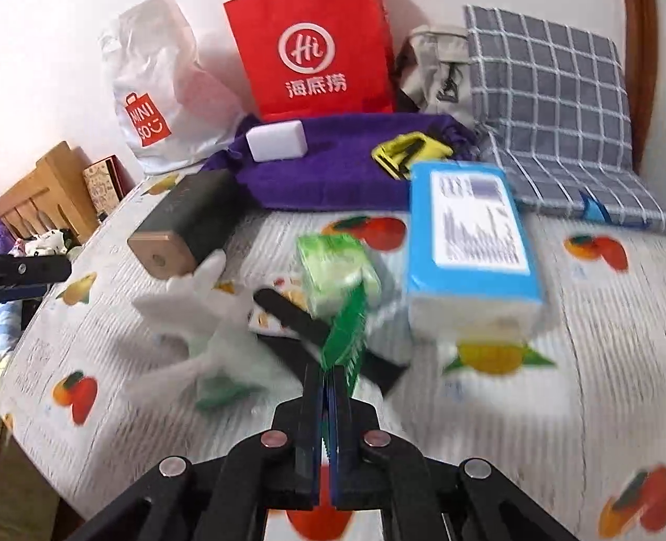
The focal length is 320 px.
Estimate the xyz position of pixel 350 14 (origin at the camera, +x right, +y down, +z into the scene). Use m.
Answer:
(0.026, -0.365, 0.352)

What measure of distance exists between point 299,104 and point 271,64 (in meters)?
0.08

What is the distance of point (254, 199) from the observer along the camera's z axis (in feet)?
1.18

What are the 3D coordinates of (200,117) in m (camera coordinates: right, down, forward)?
(-0.215, -0.255, 0.456)

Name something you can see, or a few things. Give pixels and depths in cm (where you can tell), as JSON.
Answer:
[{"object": "green tissue pack", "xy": [334, 272], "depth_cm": 24.0}, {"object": "white block", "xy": [277, 142], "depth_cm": 43.8}, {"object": "blue tissue pack", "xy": [470, 251], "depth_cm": 19.6}, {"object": "purple towel", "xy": [345, 167], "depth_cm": 40.8}, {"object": "yellow-black pouch", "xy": [410, 151], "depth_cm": 36.7}, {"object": "flat green packet", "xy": [345, 329]}]

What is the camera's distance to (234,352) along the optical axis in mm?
211

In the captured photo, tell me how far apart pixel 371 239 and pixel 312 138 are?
26.2 centimetres

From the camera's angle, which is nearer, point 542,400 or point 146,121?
point 542,400

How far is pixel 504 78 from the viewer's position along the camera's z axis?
315 mm

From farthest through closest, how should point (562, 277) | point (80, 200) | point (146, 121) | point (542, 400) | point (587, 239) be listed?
point (80, 200) > point (146, 121) > point (587, 239) > point (562, 277) > point (542, 400)

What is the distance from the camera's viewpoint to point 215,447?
0.19 meters

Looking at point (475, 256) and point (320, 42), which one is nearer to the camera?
point (475, 256)

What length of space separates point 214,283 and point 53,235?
1.20 meters

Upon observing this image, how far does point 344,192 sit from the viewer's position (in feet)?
1.08

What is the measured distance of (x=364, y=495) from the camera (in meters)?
0.06

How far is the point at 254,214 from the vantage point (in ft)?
1.23

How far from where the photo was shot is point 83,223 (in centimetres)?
80.9

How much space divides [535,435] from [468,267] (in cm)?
11.8
